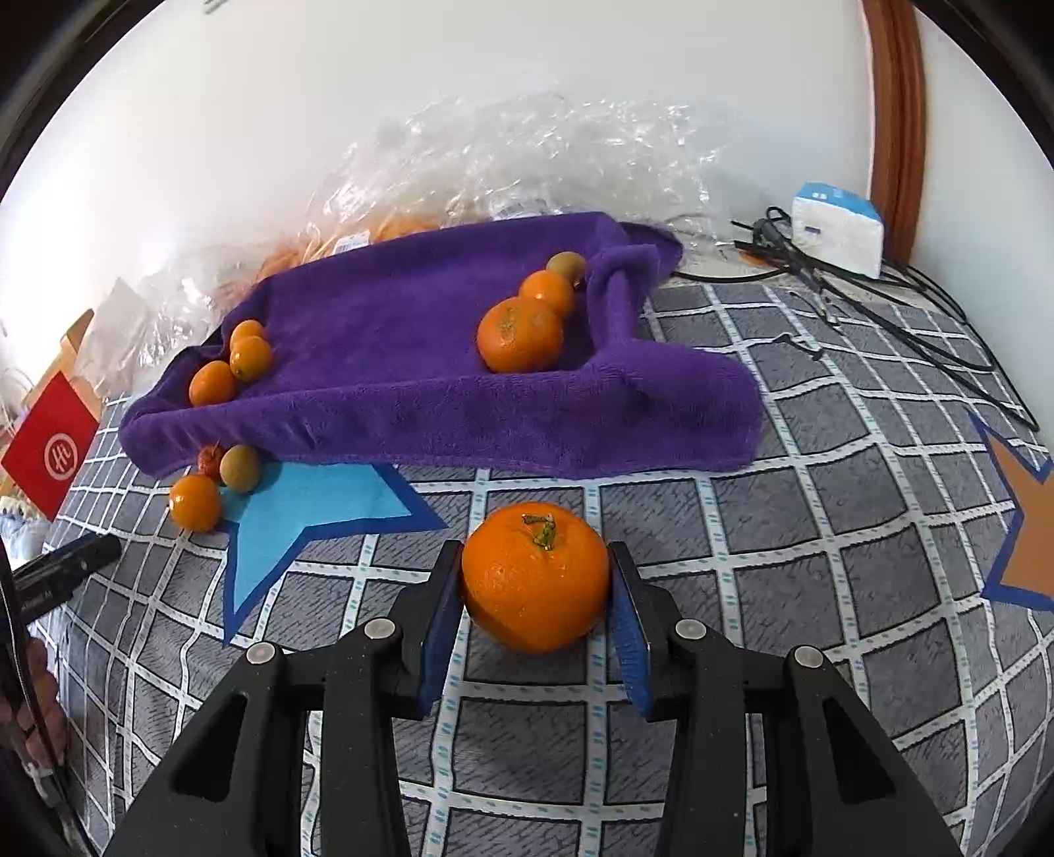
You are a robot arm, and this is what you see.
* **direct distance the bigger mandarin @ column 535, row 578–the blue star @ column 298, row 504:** 134 millimetres.
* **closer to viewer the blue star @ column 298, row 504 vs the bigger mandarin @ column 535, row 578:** The bigger mandarin.
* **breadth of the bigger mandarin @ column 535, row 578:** 37 millimetres.
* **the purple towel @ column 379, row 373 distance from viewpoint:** 215 millimetres.
